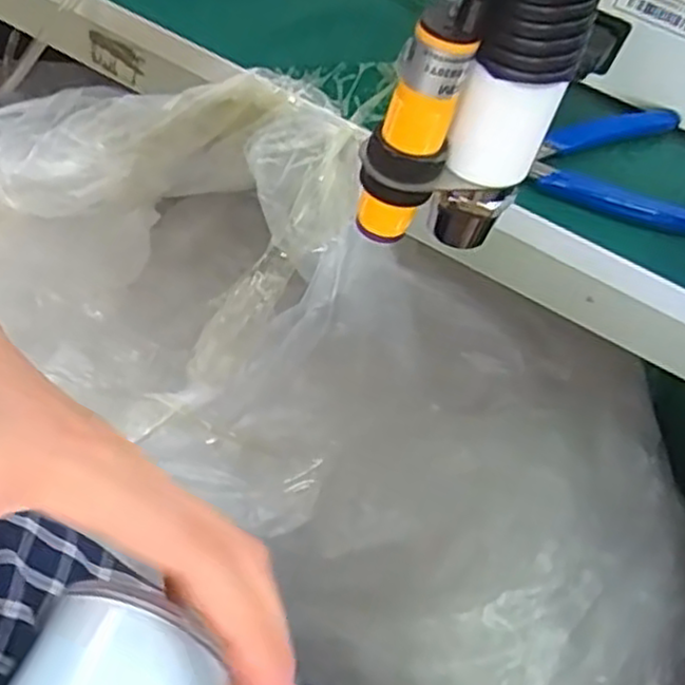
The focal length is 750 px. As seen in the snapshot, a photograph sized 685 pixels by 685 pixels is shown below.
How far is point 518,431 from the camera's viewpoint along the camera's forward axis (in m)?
0.661

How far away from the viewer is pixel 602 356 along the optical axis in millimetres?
709

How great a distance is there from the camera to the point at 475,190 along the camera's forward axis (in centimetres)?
22.8

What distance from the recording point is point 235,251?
0.669 meters

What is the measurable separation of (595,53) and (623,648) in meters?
0.561

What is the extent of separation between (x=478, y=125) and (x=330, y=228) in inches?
8.64

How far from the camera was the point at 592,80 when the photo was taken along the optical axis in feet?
1.479

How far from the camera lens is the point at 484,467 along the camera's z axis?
2.137 feet

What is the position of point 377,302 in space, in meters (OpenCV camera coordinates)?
(0.018, -0.024, 0.464)

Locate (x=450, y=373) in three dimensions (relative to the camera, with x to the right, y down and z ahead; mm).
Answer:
(69, 21, 523)

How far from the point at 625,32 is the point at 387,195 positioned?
278 mm

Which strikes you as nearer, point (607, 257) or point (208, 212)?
point (607, 257)

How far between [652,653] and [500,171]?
70.6 cm

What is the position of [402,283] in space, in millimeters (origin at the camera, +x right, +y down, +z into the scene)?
(33, -36, 466)

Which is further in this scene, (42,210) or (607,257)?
(42,210)

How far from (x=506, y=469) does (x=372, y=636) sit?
0.631 ft

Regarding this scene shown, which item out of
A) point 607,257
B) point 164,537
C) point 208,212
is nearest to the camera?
point 164,537

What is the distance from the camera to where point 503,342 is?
0.500 meters

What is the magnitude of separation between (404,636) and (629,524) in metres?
0.239

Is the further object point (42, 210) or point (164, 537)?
point (42, 210)

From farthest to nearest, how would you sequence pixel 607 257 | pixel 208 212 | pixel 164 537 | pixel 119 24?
pixel 208 212
pixel 119 24
pixel 607 257
pixel 164 537

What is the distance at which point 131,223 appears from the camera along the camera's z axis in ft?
1.914

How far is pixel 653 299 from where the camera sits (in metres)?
0.406
